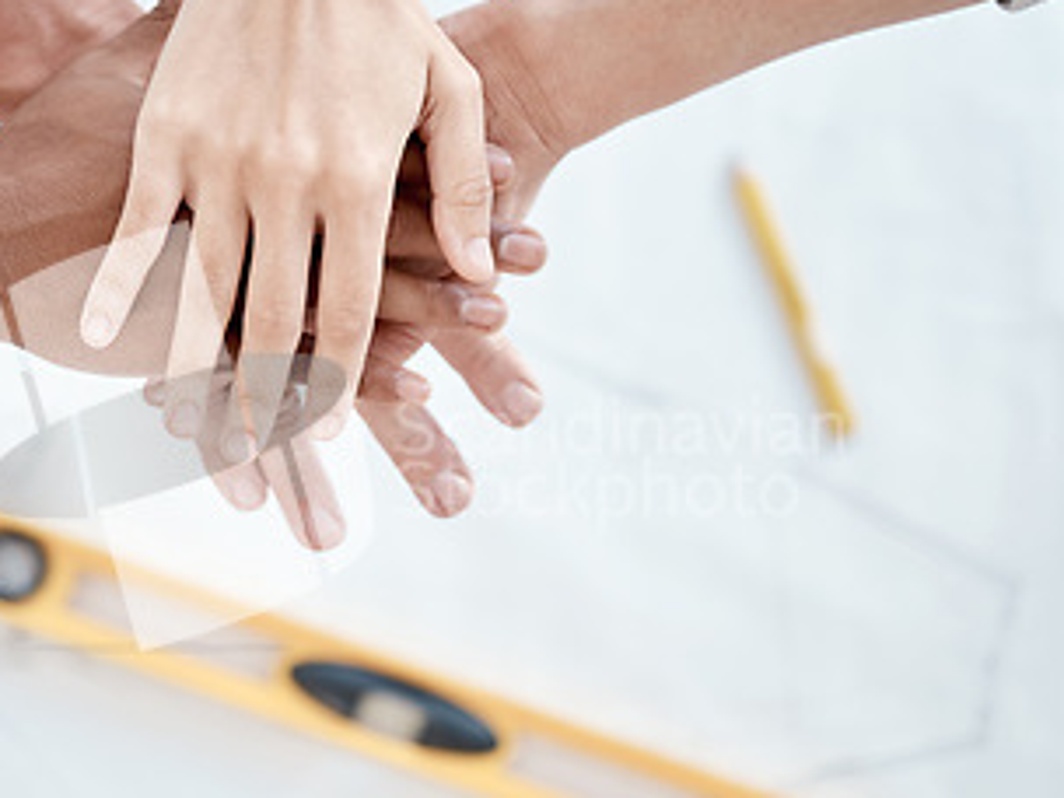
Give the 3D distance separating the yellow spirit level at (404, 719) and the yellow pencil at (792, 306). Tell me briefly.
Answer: 30.2 centimetres or so.
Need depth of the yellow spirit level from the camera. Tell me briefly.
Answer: 108.6 centimetres from the camera.
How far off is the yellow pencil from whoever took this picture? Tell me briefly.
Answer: Roughly 111.1 centimetres.
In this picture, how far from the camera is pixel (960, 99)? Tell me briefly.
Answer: 112.0 centimetres or so.
